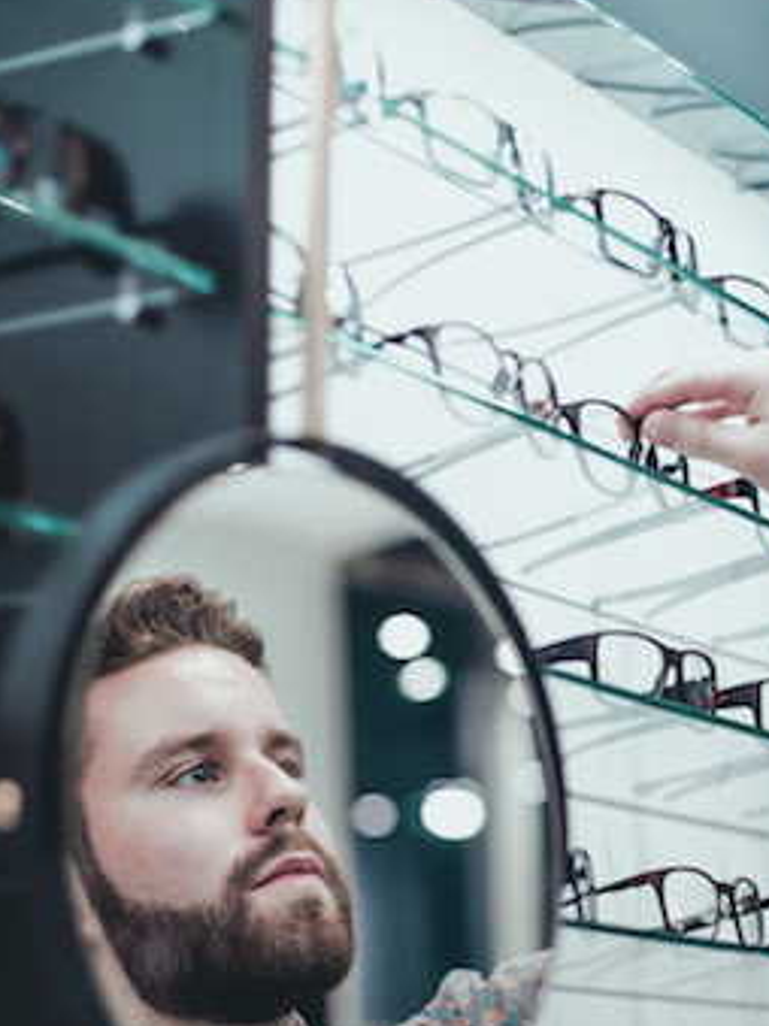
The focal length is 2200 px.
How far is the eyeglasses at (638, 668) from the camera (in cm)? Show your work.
Edge pixels: (538, 648), (717, 687)
Actual size ~ 20.6 cm
Size in pixels = sqrt((717 - 538)**2 + (687 - 648)**2) = 183 px
Depth = focal length * actual size / size in pixels = 2200 * 20.6 / 183 = 247.7 cm
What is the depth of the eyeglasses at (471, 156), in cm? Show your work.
Edge pixels: (380, 94), (565, 205)
Actual size ~ 23.0 cm
Size in pixels = sqrt((565 - 380)**2 + (205 - 94)**2) = 216 px
Depth = focal length * actual size / size in pixels = 2200 * 23.0 / 216 = 234.3 cm
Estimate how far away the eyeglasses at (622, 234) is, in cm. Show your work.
Edge pixels: (573, 194), (692, 281)
Actual size ~ 17.0 cm
Size in pixels = sqrt((692 - 573)**2 + (281 - 194)**2) = 147 px
Depth = focal length * actual size / size in pixels = 2200 * 17.0 / 147 = 254.4 cm
